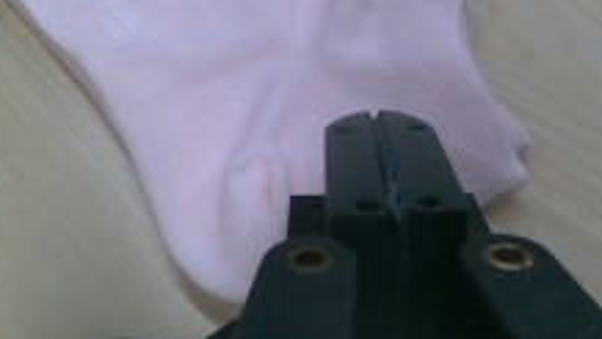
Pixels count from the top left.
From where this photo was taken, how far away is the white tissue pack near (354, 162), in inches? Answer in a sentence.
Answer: I can't spot any white tissue pack.
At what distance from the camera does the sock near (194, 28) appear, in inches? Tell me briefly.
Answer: Maybe 5.3 inches.
